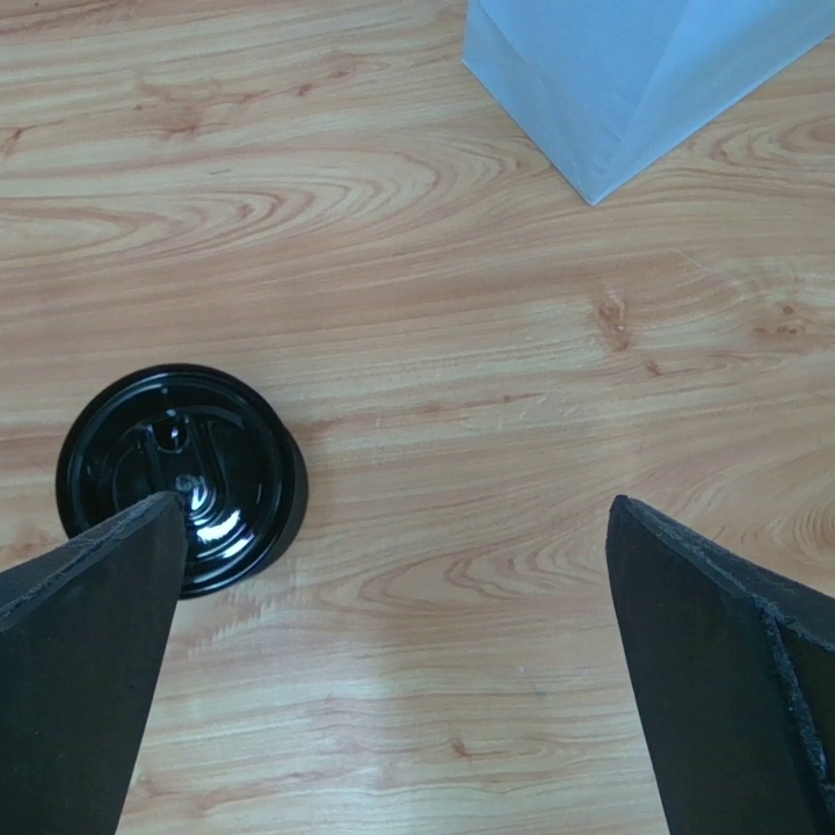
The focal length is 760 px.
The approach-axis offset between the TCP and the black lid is 0.110 m.
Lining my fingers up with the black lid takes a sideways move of 0.088 m to the left.
